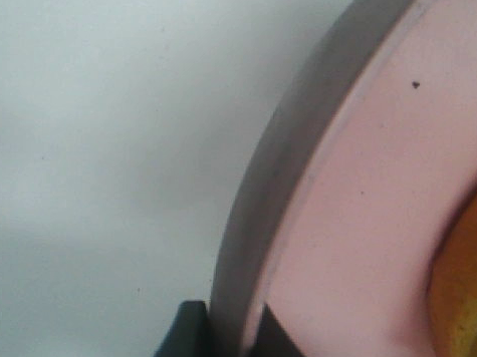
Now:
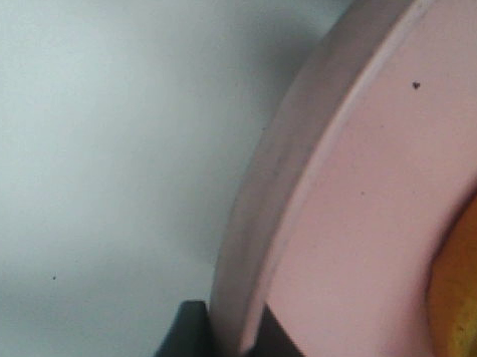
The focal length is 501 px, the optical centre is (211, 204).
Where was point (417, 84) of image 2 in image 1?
moved
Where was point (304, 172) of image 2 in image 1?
moved
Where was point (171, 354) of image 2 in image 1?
on the gripper
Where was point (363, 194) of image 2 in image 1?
moved
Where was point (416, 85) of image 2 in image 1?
moved
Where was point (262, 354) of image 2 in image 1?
on the gripper
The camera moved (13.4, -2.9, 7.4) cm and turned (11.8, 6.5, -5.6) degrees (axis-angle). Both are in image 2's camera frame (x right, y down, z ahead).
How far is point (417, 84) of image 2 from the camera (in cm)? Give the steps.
Match in image 1: it moved, so can't triangulate
Estimated depth: about 11.7 cm
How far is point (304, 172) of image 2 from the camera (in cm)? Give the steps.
Match in image 1: it moved, so can't triangulate
Estimated depth: about 7.9 cm
